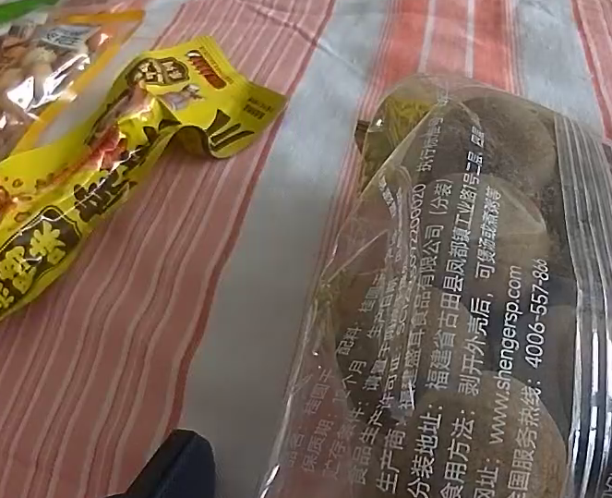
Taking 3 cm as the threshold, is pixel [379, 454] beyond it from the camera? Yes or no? yes
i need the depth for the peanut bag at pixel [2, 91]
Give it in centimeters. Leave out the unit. 21.2
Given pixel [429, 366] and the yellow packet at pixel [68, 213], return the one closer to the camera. pixel [429, 366]
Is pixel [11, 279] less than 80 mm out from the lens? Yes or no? no
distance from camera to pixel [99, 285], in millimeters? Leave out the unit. 162
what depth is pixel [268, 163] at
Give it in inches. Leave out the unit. 7.1
